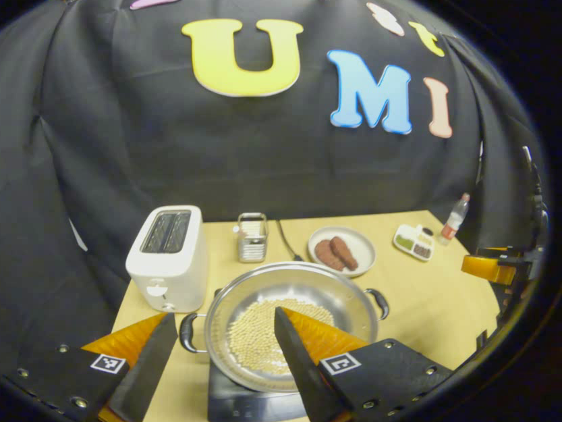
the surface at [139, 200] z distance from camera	23.3 in
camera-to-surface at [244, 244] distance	21.0 in
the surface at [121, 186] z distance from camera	21.4 in
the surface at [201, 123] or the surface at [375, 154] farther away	the surface at [375, 154]
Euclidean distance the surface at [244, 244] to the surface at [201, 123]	15.1 in
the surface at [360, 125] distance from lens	24.3 in
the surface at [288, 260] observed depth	22.7 in
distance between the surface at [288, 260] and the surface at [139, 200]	20.5 in
